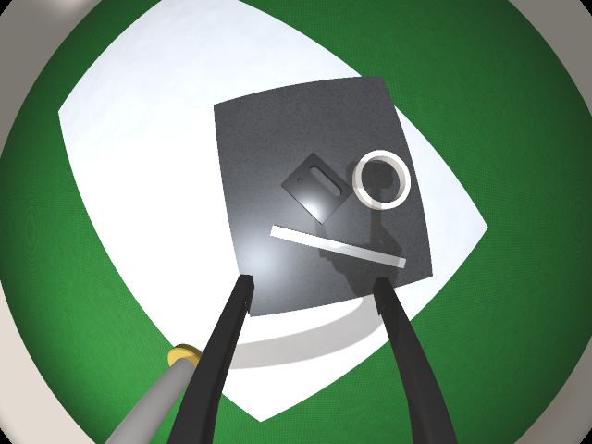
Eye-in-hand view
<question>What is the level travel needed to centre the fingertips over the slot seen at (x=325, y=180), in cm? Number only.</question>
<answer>10.7</answer>
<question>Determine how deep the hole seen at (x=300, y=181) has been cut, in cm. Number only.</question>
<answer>0.6</answer>
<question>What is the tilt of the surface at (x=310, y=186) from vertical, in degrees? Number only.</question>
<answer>90</answer>
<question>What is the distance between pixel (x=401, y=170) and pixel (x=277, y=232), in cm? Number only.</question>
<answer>22.4</answer>
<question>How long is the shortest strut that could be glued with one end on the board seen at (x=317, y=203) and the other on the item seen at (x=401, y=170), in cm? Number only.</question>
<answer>0.4</answer>
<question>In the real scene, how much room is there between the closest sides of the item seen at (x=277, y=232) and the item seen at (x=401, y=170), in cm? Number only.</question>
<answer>6.6</answer>
